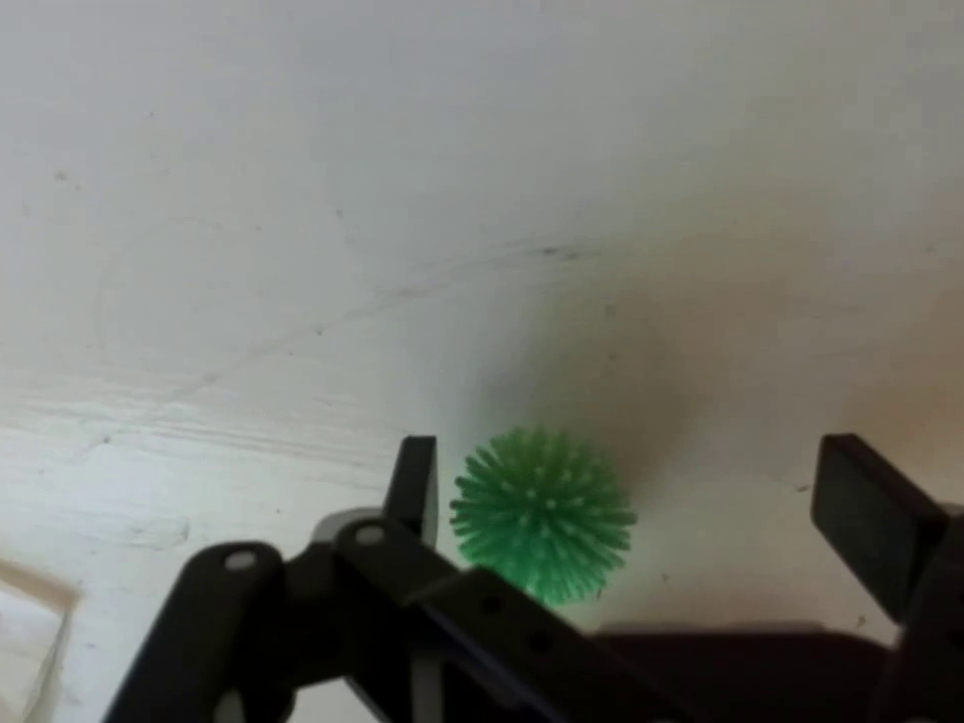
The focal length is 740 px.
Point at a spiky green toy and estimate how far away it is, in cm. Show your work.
Pixel: (543, 518)
Edge pixels: (467, 470), (616, 552)
Apparent span = sqrt((616 - 467)**2 + (552 - 470)**2) = 170 px
Physical span ~ 3.6 cm
Distance = focal length * physical span / apparent span = 740 * 3.6 / 170 = 15.7 cm
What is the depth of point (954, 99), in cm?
15.7
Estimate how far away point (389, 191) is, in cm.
16.8
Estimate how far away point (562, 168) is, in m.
0.165
